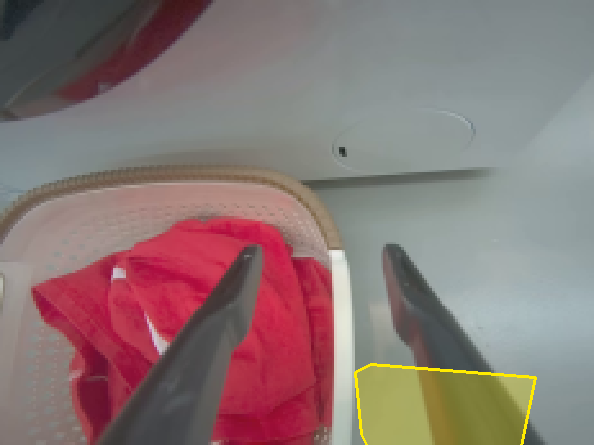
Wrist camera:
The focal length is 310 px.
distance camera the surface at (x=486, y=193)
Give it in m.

0.284 meters.

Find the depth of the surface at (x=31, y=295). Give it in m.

0.257 meters.

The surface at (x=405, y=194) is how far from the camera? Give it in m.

0.306 meters.

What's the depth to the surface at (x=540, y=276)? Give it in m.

0.246 meters.

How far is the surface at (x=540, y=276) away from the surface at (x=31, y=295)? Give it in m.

0.427 meters.

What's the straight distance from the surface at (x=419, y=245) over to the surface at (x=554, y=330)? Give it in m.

0.135 meters.

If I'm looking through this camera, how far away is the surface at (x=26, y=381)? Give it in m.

0.237 meters.

